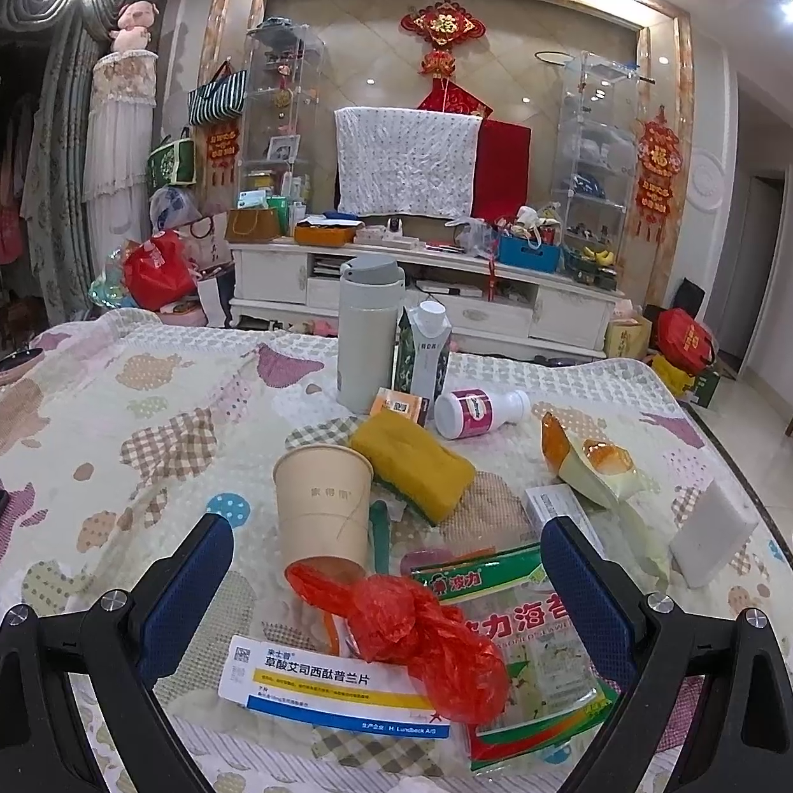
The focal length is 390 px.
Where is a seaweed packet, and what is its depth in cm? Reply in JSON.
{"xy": [527, 644], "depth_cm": 18.6}
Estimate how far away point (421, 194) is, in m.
1.812
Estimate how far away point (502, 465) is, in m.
0.386
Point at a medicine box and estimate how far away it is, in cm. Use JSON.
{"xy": [329, 692], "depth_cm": 17.0}
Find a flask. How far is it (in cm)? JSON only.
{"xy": [367, 332], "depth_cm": 40.1}
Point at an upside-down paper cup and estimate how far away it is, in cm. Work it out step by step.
Location: (323, 504)
Edge pixels: (277, 508), (369, 510)
Size in the image = sqrt((369 - 277)**2 + (510 - 508)**2) = 92 px
Physical size ~ 6.2 cm
Depth = focal length * physical size / size in the image = 390 * 6.2 / 92 = 26.3 cm
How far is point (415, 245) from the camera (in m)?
1.787
